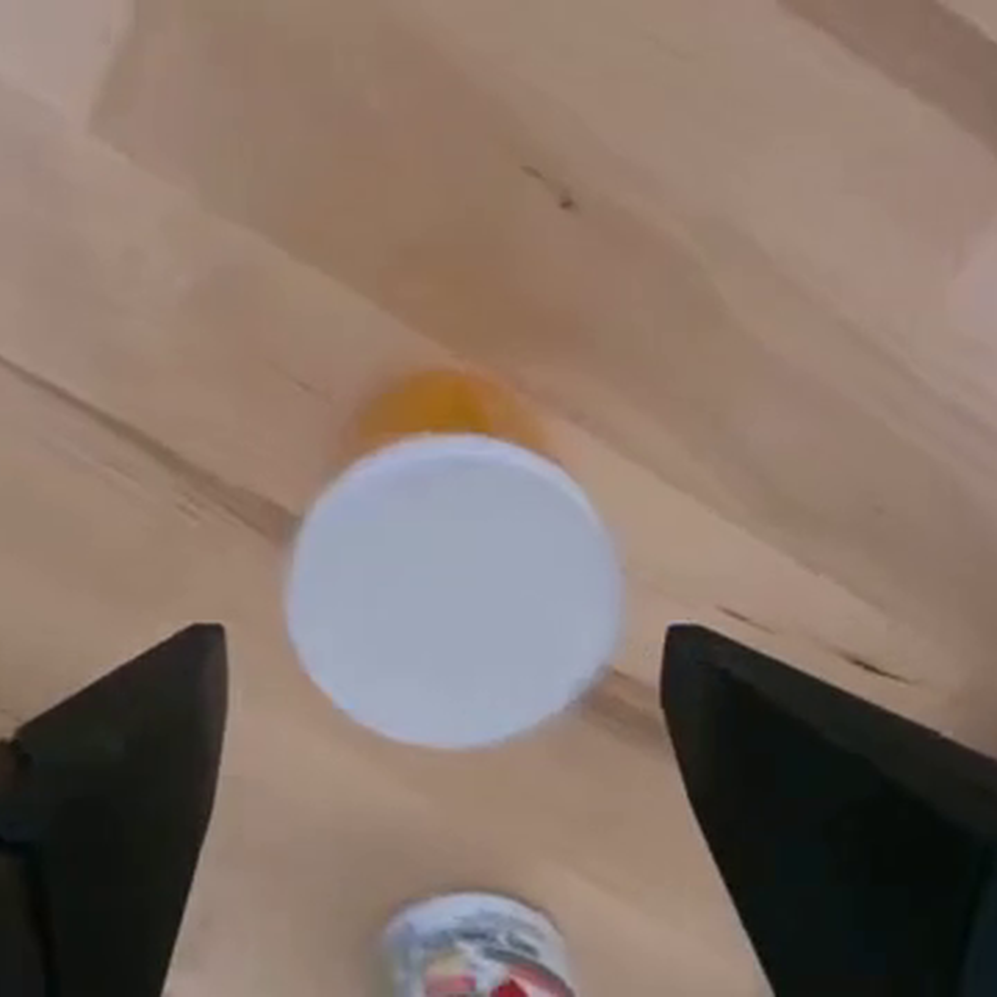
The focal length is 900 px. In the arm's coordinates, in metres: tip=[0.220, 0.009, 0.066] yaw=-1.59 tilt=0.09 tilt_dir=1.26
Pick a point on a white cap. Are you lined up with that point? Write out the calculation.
White cap: at (452, 588)
Spot straight below the gripper: (457, 614)
Gap right in the image ≈ -0.001 m
Gap up in the image ≈ 0.003 m
Image right, in the arm's axes = (cos(yaw), sin(yaw)) = (cos(-1.59), sin(-1.59)) = (-0.019, -1.000)
Image up, in the arm's axes = (-sin(yaw), cos(yaw)) = (1.000, -0.019)
Move = gap right × image right + gap up × image up = -0.001 × (-0.019, -1.000) + 0.003 × (1.000, -0.019) = (0.003, 0.001) m
Target = tip + move = (0.220, 0.009) + (0.003, 0.001) = (0.223, 0.010) m
Distance to move = √(0.003² + 0.001²) = 0.003 m
Lined up (within 0.02 m)? 0.003 < 0.02, so yes
